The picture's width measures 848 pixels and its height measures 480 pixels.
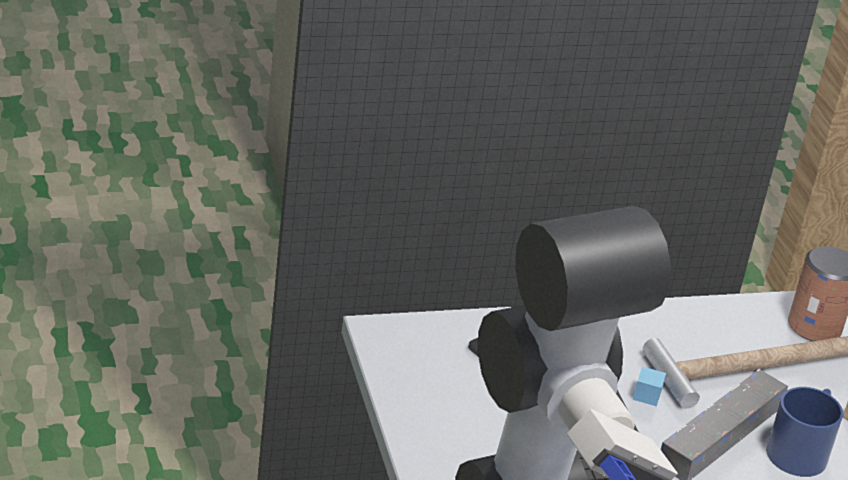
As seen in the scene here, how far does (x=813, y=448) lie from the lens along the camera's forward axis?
7.285 feet

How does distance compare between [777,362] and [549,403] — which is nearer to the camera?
[549,403]

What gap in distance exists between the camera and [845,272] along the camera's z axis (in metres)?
2.418

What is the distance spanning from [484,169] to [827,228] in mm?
1195

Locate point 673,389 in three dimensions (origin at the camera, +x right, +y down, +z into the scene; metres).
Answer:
(0.312, 0.187, 2.330)

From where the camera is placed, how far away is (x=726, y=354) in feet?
7.837

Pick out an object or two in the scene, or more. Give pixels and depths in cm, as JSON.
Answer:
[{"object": "cube", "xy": [649, 386], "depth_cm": 230.9}, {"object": "can", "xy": [821, 295], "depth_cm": 242.7}]

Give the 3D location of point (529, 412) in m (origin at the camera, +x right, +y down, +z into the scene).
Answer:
(0.105, 0.171, 1.853)

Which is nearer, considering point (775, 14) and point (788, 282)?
point (775, 14)

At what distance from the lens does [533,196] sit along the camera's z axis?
2.794m

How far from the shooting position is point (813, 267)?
2.422 metres

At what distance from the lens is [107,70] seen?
166.08 inches

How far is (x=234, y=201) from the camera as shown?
385.5 cm

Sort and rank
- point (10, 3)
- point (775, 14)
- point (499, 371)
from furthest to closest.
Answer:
point (10, 3) → point (775, 14) → point (499, 371)

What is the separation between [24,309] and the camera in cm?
348.5

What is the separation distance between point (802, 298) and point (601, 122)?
45.1 cm

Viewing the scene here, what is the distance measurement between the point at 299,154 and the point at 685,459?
764 millimetres

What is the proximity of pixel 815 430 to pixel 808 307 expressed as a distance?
11.08 inches
